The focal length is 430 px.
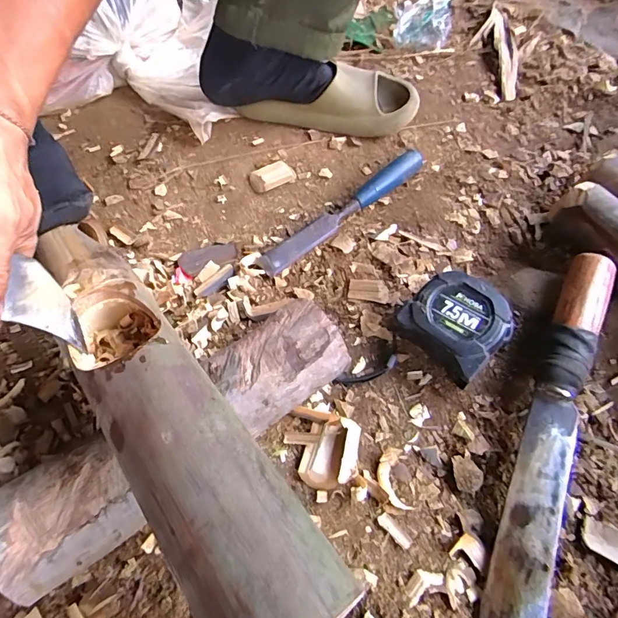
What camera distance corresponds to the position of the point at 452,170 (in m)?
0.52

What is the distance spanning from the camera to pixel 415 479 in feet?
1.12

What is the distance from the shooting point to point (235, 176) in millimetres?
509

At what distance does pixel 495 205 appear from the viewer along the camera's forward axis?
48.9 centimetres

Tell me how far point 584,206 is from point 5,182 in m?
0.46

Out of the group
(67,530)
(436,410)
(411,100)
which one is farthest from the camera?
(411,100)

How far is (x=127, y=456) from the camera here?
23.7 cm

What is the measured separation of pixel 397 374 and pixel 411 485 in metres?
0.09

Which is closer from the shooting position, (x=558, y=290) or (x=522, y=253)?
(x=558, y=290)

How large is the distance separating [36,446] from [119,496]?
111mm

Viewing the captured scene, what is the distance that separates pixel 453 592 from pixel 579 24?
80.6 cm

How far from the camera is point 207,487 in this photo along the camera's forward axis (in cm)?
21.3

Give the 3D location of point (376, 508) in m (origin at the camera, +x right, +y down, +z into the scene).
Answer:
(0.051, 0.150, 0.324)

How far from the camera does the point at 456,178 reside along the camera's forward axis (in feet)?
1.67

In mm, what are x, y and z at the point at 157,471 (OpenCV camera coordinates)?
(-78, 84, 223)

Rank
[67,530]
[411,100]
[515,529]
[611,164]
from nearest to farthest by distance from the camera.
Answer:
[67,530]
[515,529]
[611,164]
[411,100]

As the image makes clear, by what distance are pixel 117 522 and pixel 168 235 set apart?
28.8 centimetres

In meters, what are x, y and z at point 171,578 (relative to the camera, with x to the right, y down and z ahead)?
(-0.096, 0.188, 0.300)

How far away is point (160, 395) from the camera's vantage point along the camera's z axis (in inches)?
9.66

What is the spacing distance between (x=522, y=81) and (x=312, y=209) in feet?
1.30

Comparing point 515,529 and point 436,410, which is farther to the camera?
point 436,410

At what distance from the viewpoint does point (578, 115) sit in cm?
57.7

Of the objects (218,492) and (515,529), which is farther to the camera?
(515,529)
